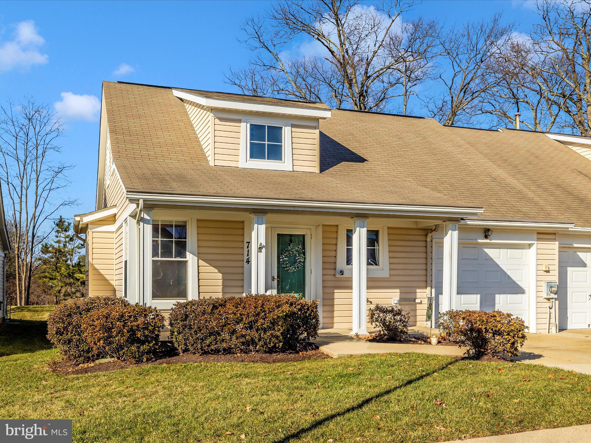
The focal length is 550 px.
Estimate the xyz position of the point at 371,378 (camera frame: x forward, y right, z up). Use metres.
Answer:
(7.12, 0.99, -2.04)

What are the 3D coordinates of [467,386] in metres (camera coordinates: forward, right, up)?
(6.75, 2.12, -2.03)

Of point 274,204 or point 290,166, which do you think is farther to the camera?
point 290,166

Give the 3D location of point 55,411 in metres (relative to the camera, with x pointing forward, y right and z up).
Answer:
(5.84, -2.56, -2.03)

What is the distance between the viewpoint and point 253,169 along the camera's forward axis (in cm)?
1192

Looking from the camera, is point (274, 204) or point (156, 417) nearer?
point (156, 417)

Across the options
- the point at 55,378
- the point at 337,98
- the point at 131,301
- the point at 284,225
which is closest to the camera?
the point at 55,378

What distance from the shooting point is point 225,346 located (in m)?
8.62

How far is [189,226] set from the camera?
11.1 m

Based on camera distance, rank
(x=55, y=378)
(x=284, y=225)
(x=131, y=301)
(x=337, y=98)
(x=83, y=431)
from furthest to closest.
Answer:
1. (x=337, y=98)
2. (x=284, y=225)
3. (x=131, y=301)
4. (x=55, y=378)
5. (x=83, y=431)

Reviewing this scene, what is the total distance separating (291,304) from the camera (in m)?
9.04

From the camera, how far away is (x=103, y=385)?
6926 millimetres

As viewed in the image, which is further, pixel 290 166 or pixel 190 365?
pixel 290 166

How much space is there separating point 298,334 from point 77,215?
6.57 metres

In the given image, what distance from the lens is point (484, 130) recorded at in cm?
1869

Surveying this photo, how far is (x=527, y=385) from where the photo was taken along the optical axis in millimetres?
6793

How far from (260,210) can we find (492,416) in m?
5.65

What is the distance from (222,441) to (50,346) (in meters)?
7.62

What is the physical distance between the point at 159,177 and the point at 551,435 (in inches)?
295

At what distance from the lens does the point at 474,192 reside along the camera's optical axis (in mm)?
13609

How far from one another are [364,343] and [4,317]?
1335cm

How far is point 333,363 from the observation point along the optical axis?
8.02 metres

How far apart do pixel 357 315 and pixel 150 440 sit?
21.0 feet
